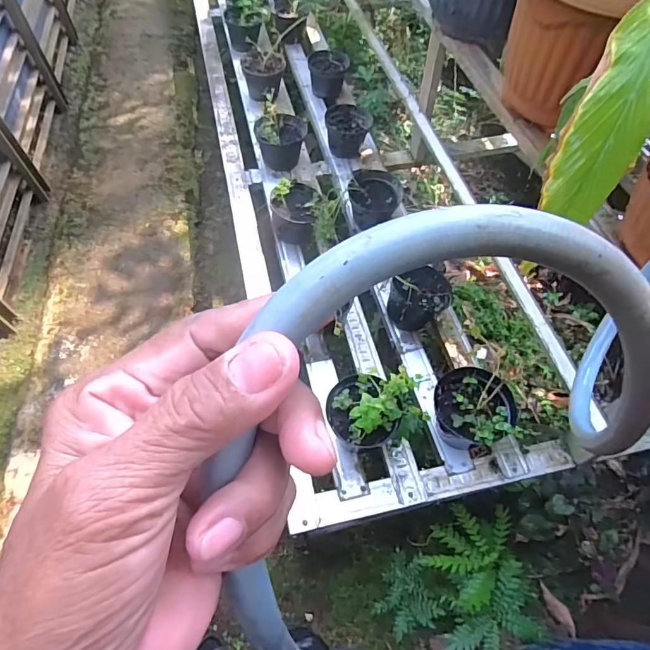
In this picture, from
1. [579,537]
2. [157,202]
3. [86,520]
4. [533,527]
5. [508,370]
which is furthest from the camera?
[157,202]

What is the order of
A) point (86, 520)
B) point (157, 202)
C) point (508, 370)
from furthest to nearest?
point (157, 202)
point (508, 370)
point (86, 520)

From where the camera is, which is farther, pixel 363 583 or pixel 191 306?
pixel 191 306

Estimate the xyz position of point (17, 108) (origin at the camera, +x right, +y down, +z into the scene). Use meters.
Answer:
(-1.214, -0.855, 1.755)

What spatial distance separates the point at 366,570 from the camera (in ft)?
4.054

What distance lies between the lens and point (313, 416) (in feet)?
0.429

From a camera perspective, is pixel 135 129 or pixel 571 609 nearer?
pixel 571 609

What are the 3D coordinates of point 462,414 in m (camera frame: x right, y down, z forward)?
(0.319, 0.207, 1.030)

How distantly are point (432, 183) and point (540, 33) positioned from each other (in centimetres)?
111.5

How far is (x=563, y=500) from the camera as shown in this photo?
1.022 meters

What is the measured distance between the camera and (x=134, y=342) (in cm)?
154.0

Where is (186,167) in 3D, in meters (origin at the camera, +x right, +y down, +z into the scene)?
(-0.615, -0.699, 1.979)

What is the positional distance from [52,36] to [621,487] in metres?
3.029

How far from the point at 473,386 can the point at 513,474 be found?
0.221m

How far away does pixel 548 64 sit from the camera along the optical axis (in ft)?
2.862

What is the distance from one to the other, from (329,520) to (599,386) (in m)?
1.180

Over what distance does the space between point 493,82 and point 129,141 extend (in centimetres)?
157.1

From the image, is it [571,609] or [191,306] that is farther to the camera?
[191,306]

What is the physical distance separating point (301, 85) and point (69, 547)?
77.55 inches

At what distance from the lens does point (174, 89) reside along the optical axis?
217.2 cm

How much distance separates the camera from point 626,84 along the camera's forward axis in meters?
0.508

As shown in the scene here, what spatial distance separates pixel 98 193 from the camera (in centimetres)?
181.6

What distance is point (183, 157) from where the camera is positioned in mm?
2006
